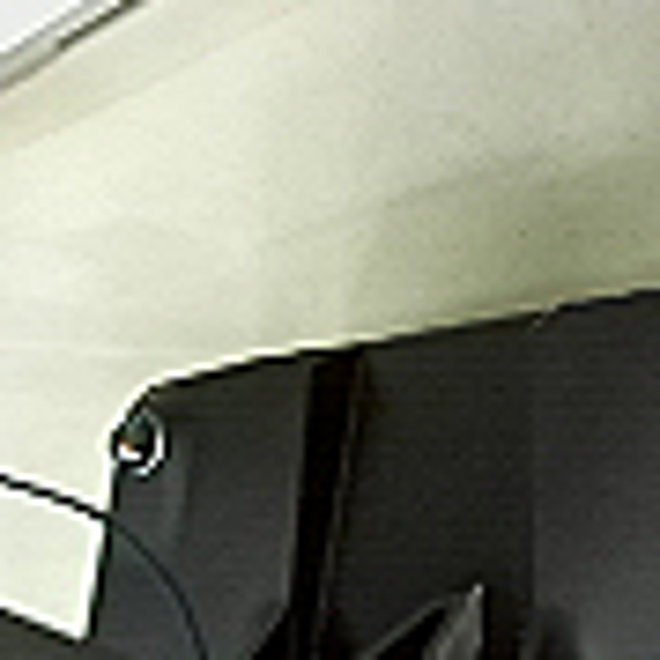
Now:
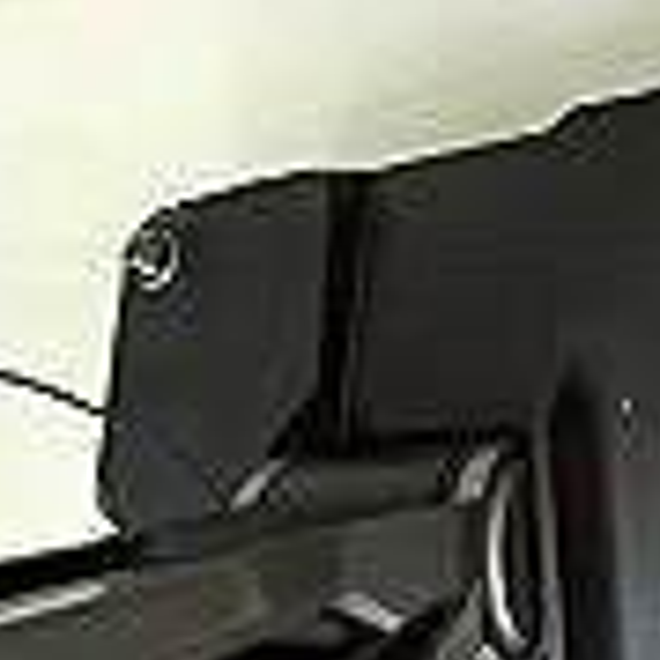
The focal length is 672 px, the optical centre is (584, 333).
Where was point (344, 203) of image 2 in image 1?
[330, 388]
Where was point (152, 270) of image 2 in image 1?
[138, 456]
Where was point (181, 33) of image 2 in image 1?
[220, 159]
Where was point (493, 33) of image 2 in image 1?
[513, 159]
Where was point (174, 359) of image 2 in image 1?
[157, 552]
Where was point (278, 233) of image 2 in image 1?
[260, 421]
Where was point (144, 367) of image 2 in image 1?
[130, 556]
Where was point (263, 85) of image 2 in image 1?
[292, 211]
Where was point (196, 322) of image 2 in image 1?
[179, 513]
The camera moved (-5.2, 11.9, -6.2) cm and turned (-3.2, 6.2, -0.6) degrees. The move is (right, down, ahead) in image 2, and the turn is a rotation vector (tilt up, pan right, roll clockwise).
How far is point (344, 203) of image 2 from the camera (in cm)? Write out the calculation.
Same point in image 1: (330, 388)
Lens distortion: small
Without the rotation = (330, 388) rotated by (3.2, -6.2, 0.6) degrees = (244, 349)
Shift in y = 349 - 203 = 146 px
Pixels from centre = 349 - 333 = 16 px
Depth = (focal length * move down - pixels from centre * move ahead) / shift = (672 * 11.9 - 16 * (-6.2)) / 146 = (7996.8 - (-99.2)) / 146 = 8096 / 146 = 55.5 cm
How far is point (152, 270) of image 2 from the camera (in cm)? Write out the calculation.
Same point in image 1: (138, 456)
Lens distortion: small
Without the rotation = (138, 456) rotated by (3.2, -6.2, 0.6) degrees = (28, 421)
Shift in y = 421 - 270 = 151 px
Pixels from centre = 421 - 333 = 88 px
Depth = (focal length * move down - pixels from centre * move ahead) / shift = (672 * 11.9 - 88 * (-6.2)) / 151 = (7996.8 - (-545.6)) / 151 = 8542.4 / 151 = 56.6 cm
